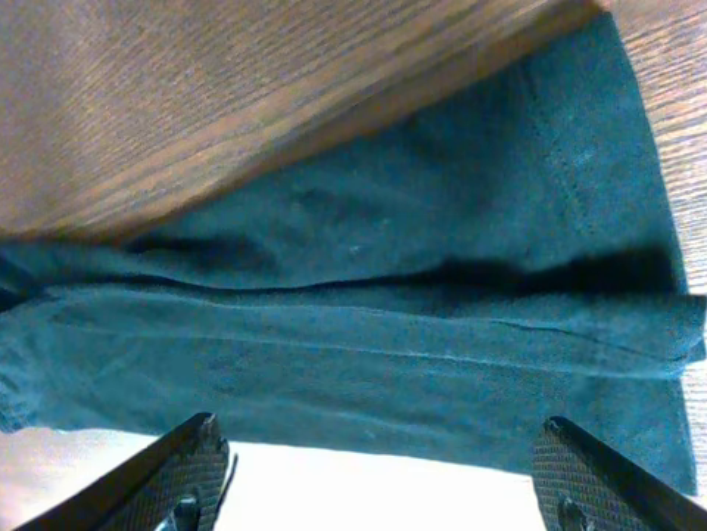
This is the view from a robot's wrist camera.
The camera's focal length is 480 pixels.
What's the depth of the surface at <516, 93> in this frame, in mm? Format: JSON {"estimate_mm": 125}
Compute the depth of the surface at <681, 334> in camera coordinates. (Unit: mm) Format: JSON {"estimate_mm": 125}
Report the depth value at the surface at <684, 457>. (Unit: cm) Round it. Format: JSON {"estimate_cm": 15}
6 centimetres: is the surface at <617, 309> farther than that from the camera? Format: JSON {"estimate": true}
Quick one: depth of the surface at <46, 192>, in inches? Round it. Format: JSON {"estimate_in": 11}
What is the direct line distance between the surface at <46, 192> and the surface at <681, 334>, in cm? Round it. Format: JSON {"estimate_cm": 30}
